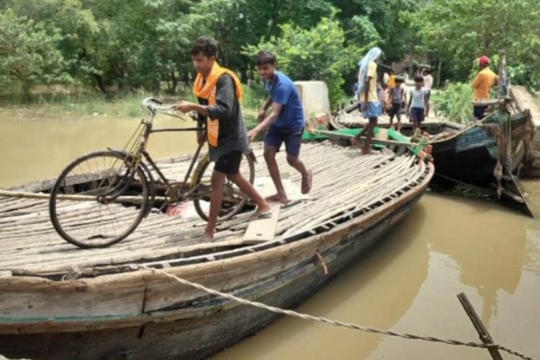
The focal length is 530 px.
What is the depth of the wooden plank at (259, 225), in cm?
365.8
